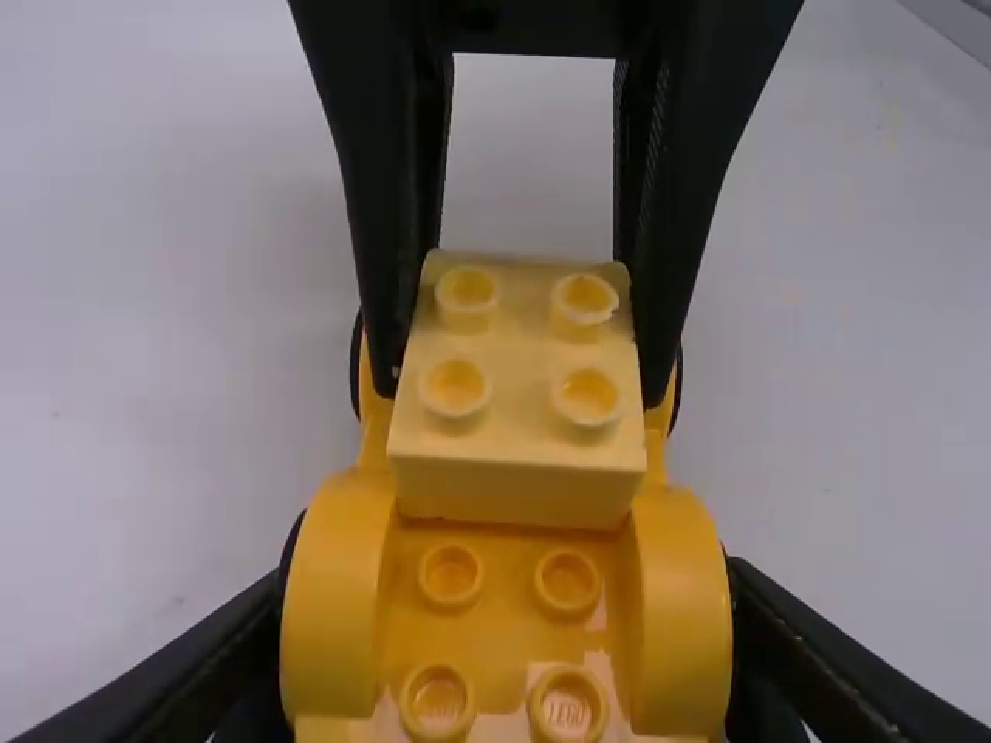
Centering the tool tip on the paler yellow block calls for a sideways translation of 1 mm right.
Judging by the wrist camera, the tool tip reaches alignment with the paler yellow block by moving up.
Relative to the camera, the paler yellow block sits at a depth of 80 mm.
